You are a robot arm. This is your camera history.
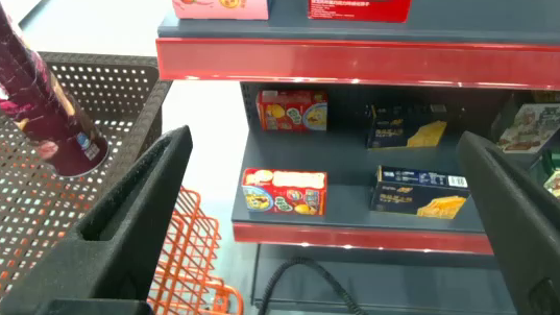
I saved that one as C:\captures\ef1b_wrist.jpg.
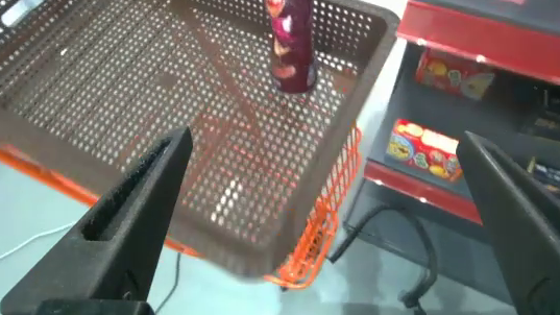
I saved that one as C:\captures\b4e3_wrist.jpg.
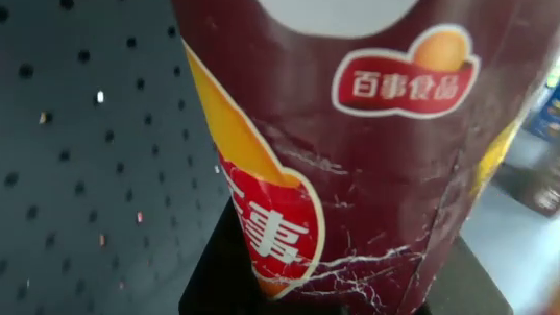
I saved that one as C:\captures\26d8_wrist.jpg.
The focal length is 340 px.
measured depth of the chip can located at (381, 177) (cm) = 4.7
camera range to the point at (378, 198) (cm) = 4.9
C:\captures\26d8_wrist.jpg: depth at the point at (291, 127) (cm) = 4.5
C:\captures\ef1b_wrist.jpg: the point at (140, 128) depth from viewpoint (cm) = 31.4
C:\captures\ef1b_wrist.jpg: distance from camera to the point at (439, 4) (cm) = 32.7
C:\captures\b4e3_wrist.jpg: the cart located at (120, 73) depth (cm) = 47.8
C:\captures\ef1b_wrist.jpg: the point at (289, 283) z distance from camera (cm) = 84.1
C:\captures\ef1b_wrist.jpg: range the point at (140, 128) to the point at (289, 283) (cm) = 64.3
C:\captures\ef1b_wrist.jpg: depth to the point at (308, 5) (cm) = 32.2
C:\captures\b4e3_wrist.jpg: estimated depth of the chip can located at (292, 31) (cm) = 35.4
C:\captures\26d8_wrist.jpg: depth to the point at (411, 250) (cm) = 5.6
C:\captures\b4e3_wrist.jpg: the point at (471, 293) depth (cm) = 87.0
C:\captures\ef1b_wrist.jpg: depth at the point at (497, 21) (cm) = 31.1
